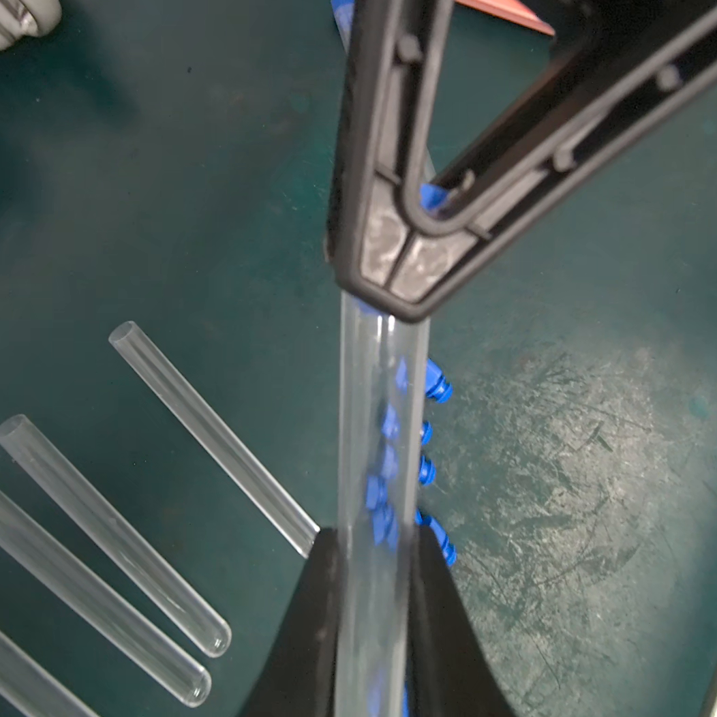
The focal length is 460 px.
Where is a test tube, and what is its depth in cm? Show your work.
Pixel: (50, 469)
Opposite edges: (4, 421), (225, 649)
Span in the image = sqrt((225 - 4)**2 + (649 - 421)**2) = 318 px
Actual span ~ 15.2 cm
Distance from the camera = focal length * actual span / span in the image = 460 * 15.2 / 318 = 22.0 cm
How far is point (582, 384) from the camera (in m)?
0.247
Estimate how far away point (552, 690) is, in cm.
21.6
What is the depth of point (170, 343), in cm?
24.2
